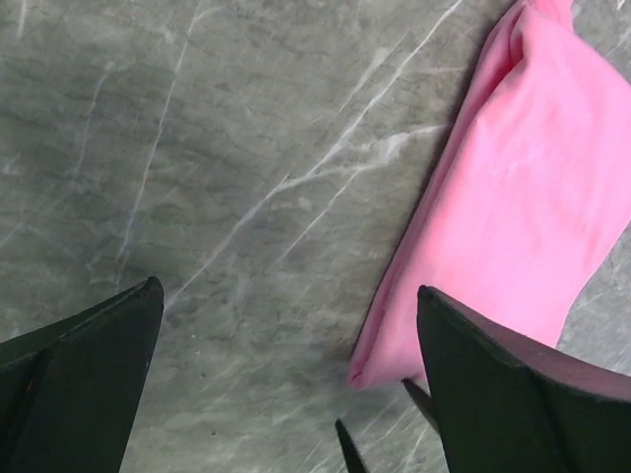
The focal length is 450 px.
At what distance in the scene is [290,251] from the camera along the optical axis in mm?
214

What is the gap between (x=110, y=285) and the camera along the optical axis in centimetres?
17.2

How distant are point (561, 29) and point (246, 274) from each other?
7.27 inches

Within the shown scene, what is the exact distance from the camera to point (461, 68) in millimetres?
227

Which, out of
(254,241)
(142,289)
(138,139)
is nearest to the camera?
(142,289)

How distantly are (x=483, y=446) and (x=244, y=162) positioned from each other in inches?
5.23

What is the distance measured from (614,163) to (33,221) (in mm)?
319

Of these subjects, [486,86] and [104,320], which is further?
[486,86]

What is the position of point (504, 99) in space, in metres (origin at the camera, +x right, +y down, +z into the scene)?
(0.088, -0.064, 0.209)

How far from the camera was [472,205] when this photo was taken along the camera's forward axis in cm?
23.5

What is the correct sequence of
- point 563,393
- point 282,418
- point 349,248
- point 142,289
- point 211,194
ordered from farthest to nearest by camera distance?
1. point 282,418
2. point 349,248
3. point 211,194
4. point 142,289
5. point 563,393

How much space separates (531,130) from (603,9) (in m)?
0.109

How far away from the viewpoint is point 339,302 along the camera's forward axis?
0.814 ft

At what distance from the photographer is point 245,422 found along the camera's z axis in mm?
247

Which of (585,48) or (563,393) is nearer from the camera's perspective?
(563,393)

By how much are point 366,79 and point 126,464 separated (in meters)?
0.216

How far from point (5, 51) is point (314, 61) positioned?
0.349 feet

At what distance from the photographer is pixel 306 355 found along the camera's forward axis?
0.251 m

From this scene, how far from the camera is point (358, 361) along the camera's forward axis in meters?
0.261

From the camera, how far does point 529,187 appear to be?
0.847 feet

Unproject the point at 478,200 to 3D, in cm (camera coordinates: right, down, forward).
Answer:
(8.6, -1.9, 23.6)

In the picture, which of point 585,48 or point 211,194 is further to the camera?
point 585,48

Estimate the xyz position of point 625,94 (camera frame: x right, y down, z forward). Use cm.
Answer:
(17.5, -8.0, 25.2)
